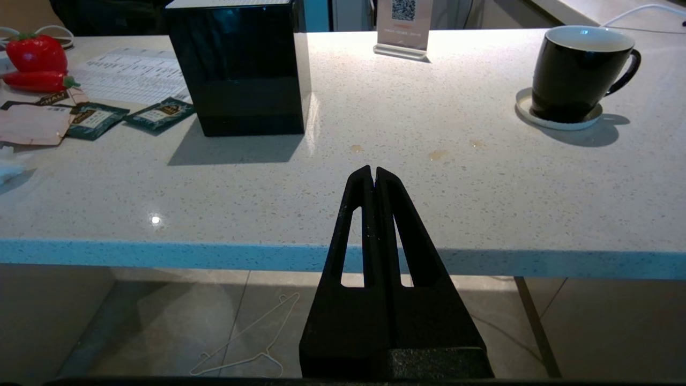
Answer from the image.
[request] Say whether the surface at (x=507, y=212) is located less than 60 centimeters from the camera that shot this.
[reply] yes
